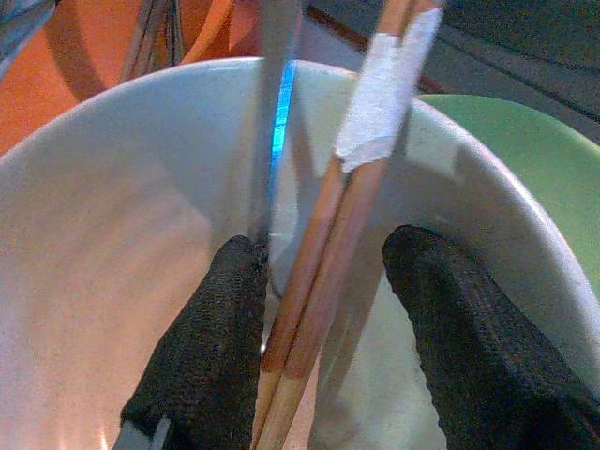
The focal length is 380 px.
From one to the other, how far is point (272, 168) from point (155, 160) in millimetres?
34

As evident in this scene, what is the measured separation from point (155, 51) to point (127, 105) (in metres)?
0.156

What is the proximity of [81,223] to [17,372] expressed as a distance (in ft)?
0.153

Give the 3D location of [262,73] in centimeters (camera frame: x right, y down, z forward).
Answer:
(-1.1, -3.8, 9.5)

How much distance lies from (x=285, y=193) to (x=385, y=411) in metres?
0.074

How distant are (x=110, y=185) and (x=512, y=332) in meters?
0.107

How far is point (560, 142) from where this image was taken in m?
0.126

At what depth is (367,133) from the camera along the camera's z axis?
85mm

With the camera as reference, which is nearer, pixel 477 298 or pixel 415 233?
pixel 477 298

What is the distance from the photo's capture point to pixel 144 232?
0.122m

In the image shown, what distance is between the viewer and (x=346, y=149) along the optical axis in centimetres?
8.6

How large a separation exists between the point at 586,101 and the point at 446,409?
0.134m

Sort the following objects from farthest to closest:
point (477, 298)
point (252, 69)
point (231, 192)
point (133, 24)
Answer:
point (133, 24)
point (231, 192)
point (252, 69)
point (477, 298)

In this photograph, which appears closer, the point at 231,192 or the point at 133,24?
the point at 231,192

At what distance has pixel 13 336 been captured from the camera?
107 mm

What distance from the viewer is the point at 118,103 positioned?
0.095 m

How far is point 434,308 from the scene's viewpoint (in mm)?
80

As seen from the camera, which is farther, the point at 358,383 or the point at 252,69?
the point at 358,383

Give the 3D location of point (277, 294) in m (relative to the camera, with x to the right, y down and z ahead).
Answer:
(-0.007, 0.020, 0.108)

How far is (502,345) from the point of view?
0.063 meters

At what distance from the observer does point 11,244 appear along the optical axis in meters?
0.099

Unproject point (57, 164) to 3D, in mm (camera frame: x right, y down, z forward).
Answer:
(-64, -16, 97)

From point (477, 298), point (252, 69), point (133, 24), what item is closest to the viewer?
point (477, 298)
